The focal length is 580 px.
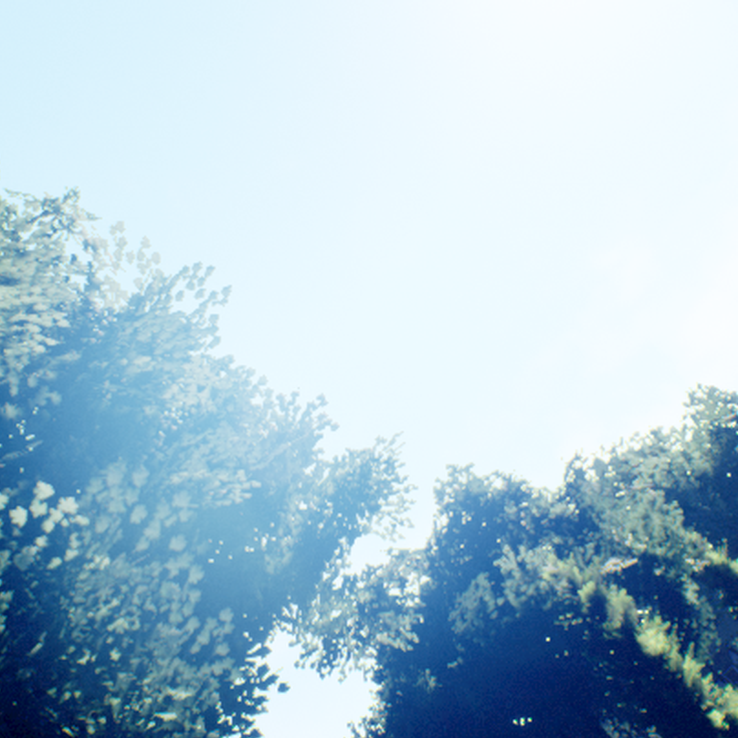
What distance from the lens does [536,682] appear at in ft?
132

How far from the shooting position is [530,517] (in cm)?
5286

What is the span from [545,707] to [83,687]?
33993 millimetres

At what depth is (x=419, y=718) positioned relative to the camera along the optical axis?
40.0 meters

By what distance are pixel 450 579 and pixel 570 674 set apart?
1068 cm

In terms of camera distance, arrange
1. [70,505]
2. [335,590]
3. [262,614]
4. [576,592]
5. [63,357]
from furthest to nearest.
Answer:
1. [576,592]
2. [335,590]
3. [262,614]
4. [63,357]
5. [70,505]

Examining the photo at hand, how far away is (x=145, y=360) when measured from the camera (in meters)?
22.0

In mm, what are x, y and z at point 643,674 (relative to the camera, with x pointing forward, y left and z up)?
(35155, -15162, -16851)

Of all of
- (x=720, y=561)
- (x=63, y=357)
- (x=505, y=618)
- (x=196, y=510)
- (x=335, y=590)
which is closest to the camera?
(x=63, y=357)

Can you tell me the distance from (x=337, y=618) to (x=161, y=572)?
19.6m

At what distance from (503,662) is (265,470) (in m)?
22.8

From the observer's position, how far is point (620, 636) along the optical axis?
3483 centimetres

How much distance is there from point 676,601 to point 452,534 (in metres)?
17.6

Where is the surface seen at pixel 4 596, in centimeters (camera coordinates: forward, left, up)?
(1295, 806, -494)

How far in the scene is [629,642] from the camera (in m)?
35.0

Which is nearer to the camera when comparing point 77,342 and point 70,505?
point 70,505

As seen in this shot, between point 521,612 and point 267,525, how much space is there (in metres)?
20.7

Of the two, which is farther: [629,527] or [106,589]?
[629,527]

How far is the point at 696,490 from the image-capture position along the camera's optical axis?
8399 centimetres

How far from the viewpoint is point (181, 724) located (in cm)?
2132

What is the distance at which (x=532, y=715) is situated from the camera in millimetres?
43025

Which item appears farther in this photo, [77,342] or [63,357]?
[77,342]

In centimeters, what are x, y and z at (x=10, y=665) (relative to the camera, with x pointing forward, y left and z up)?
(1348, 817, -664)
